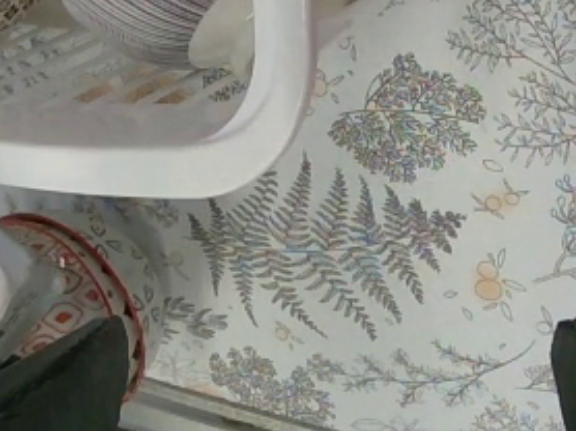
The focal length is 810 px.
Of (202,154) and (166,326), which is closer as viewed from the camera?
(202,154)

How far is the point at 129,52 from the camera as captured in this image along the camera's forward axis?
0.956 ft

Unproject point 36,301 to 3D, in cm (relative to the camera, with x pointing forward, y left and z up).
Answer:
(35.0, 10.6, -3.6)

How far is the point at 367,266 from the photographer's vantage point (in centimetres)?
40.4

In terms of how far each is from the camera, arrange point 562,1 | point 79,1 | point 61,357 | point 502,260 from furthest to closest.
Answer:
point 502,260 → point 562,1 → point 79,1 → point 61,357

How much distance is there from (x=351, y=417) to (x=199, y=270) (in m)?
0.117

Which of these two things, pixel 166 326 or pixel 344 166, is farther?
pixel 166 326

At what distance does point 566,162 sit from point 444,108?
2.26 inches

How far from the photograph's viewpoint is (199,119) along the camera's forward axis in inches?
10.11

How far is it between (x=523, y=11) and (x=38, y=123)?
0.190 metres

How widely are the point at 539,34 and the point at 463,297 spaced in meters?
0.130

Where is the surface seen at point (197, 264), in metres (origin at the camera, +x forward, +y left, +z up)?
(0.461, 0.050, -0.027)

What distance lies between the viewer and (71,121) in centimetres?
27.9

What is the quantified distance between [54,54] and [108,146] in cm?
13.4

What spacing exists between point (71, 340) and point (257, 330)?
33.4 cm

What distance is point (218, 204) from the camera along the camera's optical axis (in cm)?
43.7

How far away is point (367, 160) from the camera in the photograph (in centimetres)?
38.1

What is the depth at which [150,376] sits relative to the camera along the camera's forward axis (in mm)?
519

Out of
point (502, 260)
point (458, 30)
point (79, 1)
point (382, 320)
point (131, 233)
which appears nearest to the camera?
point (79, 1)

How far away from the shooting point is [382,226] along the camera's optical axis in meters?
0.391

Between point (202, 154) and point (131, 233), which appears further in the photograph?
point (131, 233)

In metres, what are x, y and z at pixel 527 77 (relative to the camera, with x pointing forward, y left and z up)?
(0.328, -0.099, 0.057)

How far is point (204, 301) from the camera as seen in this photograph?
1.543ft
